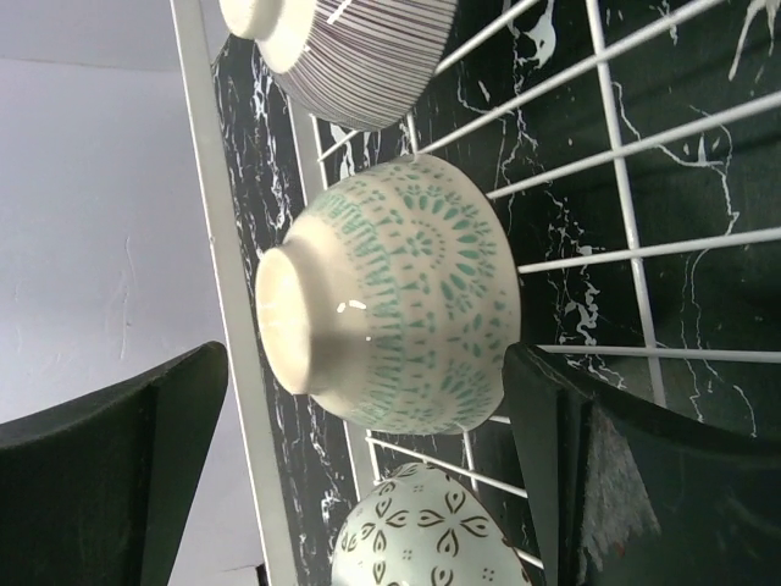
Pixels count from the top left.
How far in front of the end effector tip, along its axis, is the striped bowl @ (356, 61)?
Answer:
8.9 cm along the approach axis.
